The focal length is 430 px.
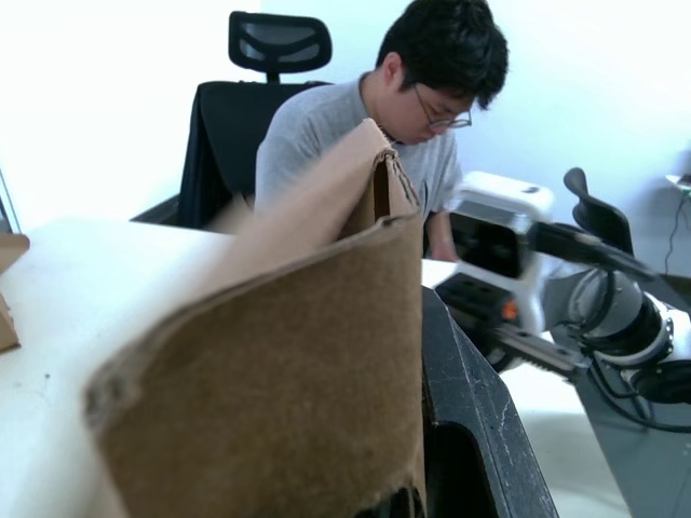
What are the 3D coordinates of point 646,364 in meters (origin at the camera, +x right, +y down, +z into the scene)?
(0.240, 0.085, 0.336)

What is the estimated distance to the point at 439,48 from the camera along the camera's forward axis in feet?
2.29

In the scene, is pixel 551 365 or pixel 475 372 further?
pixel 551 365

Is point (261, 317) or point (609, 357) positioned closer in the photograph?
point (261, 317)

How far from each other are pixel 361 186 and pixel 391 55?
770 mm

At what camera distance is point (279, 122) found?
2.783 feet

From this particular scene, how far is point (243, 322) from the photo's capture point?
1.99 inches

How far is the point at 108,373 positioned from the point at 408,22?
2.642ft

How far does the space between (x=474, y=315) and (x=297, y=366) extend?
17.6cm

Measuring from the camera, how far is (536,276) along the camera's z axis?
0.697 ft

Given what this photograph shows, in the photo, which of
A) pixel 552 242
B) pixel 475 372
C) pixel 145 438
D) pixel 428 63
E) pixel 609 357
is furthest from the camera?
pixel 428 63

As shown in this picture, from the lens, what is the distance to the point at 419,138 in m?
0.83

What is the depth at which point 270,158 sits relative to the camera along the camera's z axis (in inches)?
33.61

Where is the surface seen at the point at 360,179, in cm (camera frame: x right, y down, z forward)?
(0.3, -1.4, 7.8)

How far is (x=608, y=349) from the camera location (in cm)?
32.8

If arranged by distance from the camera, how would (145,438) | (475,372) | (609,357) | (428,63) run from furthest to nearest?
(428,63)
(609,357)
(475,372)
(145,438)

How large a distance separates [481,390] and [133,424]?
48 mm

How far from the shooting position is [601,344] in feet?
1.06

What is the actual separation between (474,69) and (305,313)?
75.5cm

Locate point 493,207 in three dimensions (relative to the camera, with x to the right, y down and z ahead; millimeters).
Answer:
(70, -24, 200)

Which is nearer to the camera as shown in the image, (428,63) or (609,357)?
(609,357)

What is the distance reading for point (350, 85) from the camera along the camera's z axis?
846 millimetres

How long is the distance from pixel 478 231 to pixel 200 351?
179 millimetres
